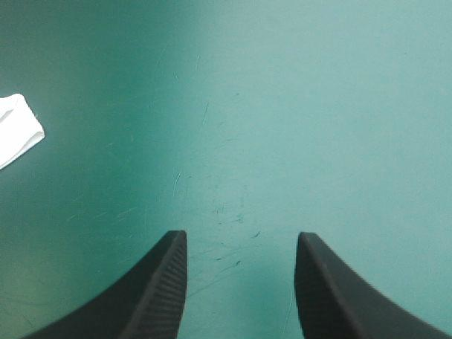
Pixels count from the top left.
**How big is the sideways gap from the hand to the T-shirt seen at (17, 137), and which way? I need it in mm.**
Left by 240 millimeters

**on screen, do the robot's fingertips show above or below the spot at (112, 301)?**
Above

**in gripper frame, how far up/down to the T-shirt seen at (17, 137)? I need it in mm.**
Down by 45 millimeters

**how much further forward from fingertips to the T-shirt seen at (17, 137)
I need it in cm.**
About 28.1 centimeters

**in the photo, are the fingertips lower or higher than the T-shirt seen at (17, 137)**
Lower

